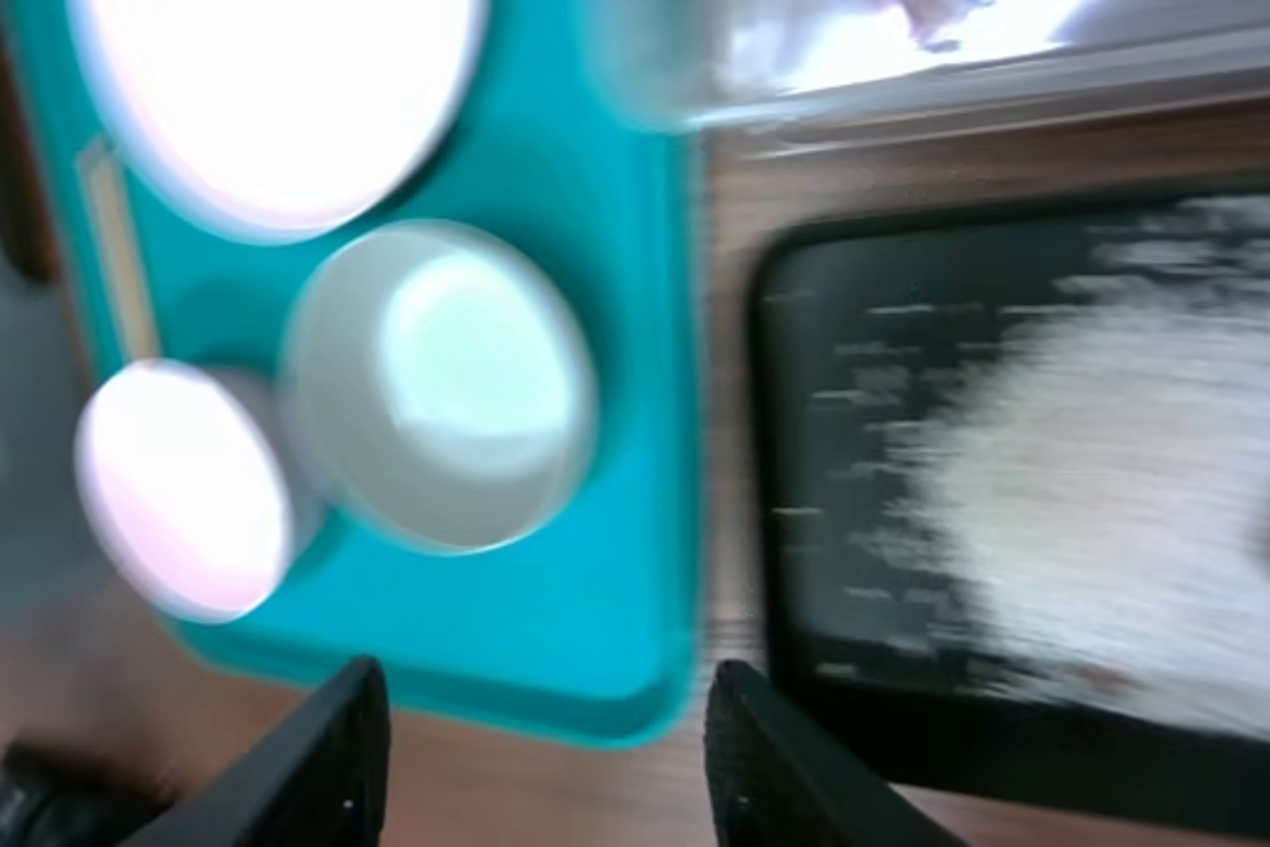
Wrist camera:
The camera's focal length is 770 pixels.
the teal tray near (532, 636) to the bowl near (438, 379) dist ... 12.4 centimeters
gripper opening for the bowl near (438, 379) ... 11.6 centimeters
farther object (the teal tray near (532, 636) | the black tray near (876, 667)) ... the teal tray
